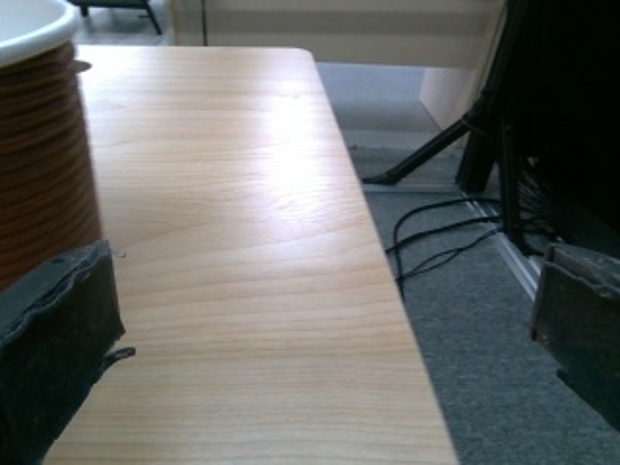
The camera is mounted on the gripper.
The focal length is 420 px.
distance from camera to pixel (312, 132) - 31.2 centimetres.
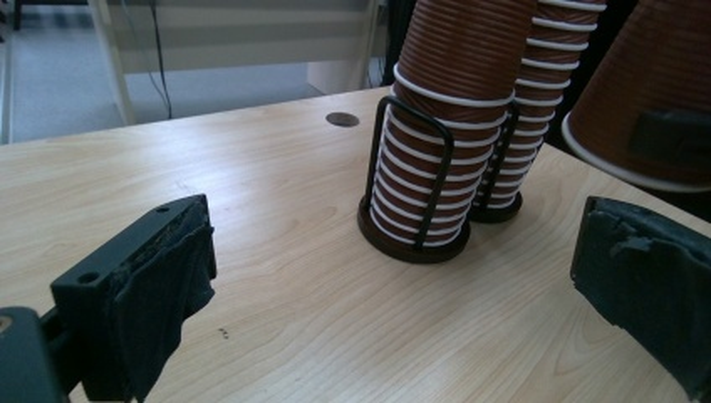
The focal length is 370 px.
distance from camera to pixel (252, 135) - 46.0 centimetres.
